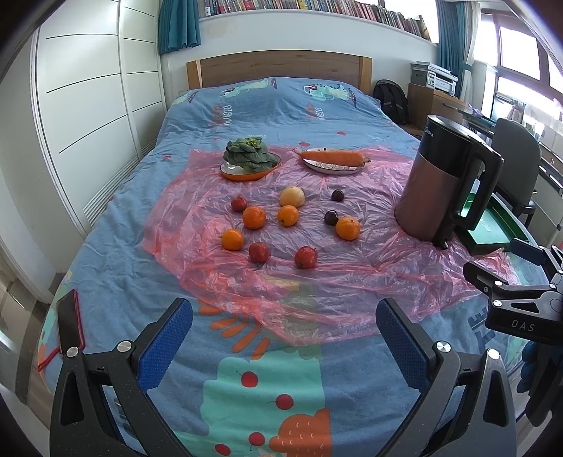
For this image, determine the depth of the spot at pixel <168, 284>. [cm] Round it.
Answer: 31cm.
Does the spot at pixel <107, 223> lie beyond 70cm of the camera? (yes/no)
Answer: No.
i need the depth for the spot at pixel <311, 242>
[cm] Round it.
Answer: 37cm.
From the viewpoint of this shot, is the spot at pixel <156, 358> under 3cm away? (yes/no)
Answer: No.
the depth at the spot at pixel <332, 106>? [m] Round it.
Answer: 1.14m.
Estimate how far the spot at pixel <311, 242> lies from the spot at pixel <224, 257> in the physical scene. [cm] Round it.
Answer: 15cm.
